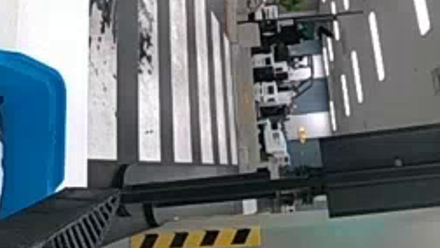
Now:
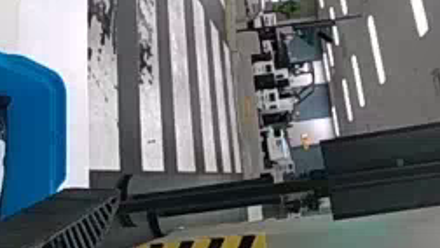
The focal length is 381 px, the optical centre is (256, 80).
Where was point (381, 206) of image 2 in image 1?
[378, 206]
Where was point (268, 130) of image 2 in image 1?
[265, 122]
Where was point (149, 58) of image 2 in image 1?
[149, 48]
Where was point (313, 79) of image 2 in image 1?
[312, 73]
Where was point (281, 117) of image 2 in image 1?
[279, 110]
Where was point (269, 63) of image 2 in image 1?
[269, 56]
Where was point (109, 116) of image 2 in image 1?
[107, 105]
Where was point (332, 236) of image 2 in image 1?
[327, 233]
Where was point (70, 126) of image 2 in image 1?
[69, 123]
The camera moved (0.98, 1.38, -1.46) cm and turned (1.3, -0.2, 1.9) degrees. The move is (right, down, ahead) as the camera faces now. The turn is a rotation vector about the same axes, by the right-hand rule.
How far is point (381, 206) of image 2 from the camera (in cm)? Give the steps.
Match in image 1: (378, 206)
Lens distortion: small
Without the rotation = (378, 206) rotated by (-1.3, 0.2, -1.9) degrees = (385, 212)
Parallax in y = 212 - 206 = 6 px, too small to triangulate
Estimated depth ≈ 154.4 cm
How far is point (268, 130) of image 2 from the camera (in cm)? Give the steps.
Match in image 1: (265, 122)
Lens distortion: small
Without the rotation = (265, 122) rotated by (-1.3, 0.2, -1.9) degrees = (268, 130)
Parallax in x = 268 - 268 = 0 px, too small to triangulate
Estimated depth ≈ 630.0 cm
